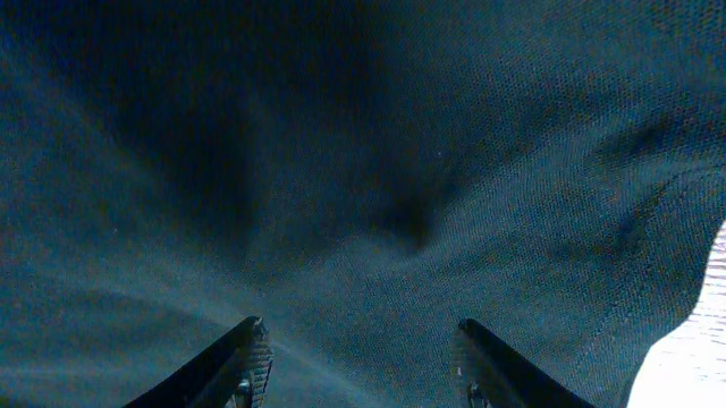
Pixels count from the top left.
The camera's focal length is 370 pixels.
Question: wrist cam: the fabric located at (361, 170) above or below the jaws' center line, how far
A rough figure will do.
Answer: You need 32 mm up.

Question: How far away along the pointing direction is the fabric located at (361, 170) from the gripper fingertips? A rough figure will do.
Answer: Estimated 37 mm.

